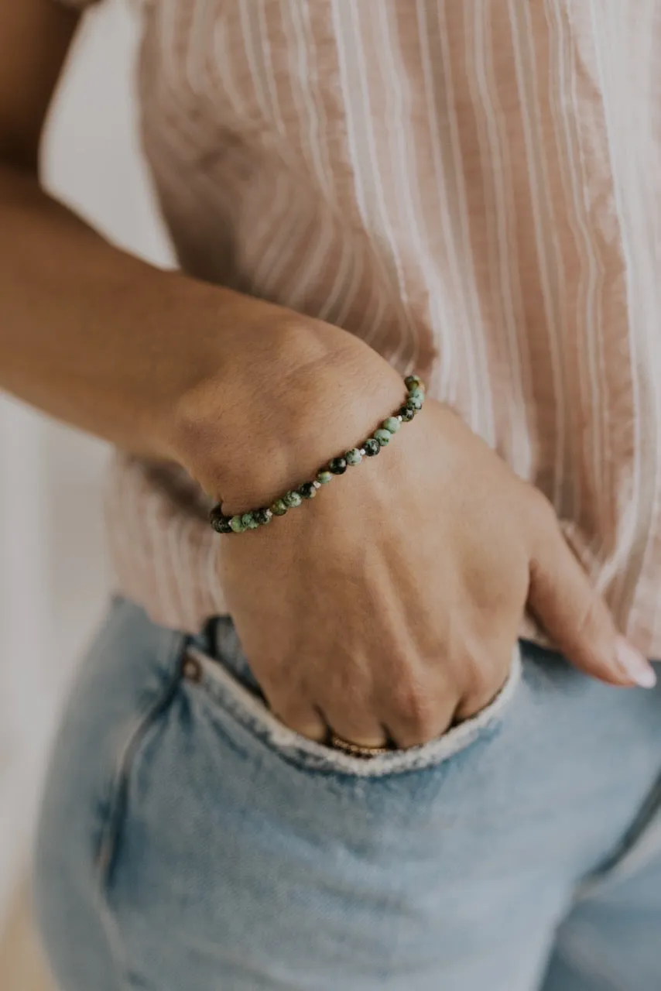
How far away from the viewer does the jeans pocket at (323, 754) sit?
Looks like 12.7 inches.
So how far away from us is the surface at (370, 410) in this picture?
Looks like 11.3 inches.
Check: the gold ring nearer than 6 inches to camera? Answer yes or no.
No.
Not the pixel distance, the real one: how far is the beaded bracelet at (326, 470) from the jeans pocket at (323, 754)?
About 3.5 inches, straight-line.
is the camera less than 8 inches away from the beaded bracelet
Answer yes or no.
No.
